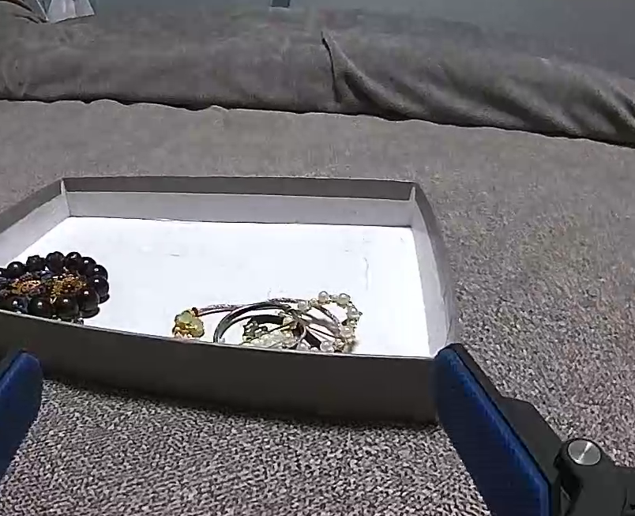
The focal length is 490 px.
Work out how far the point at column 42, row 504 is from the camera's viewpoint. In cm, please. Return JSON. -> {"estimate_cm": 14.3}
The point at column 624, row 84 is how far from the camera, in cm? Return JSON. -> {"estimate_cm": 65.1}
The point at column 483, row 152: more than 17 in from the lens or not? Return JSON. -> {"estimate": true}
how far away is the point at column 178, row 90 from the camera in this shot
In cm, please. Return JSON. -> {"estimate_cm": 78.3}
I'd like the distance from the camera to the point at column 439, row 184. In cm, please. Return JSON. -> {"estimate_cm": 46.6}
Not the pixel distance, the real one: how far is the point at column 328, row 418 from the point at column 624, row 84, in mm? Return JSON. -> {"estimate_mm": 761}
